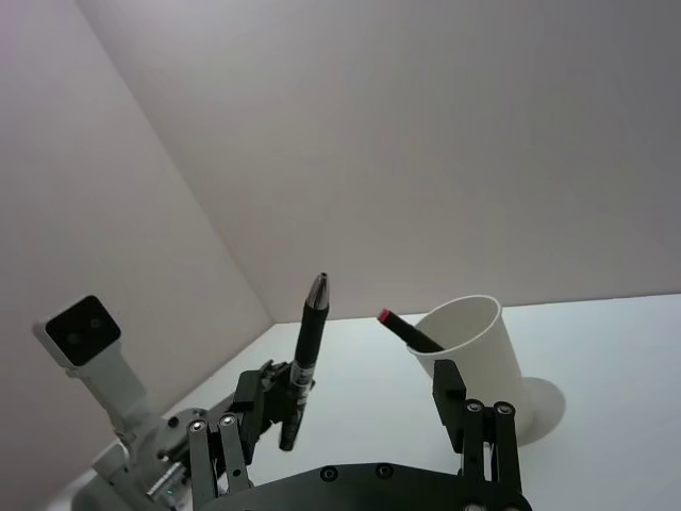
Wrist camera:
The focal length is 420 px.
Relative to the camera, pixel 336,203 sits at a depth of 68.3 cm.
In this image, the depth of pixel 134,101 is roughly 84.3 cm.
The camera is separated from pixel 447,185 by 54.1 cm.
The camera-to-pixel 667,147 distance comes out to 37.4 cm.
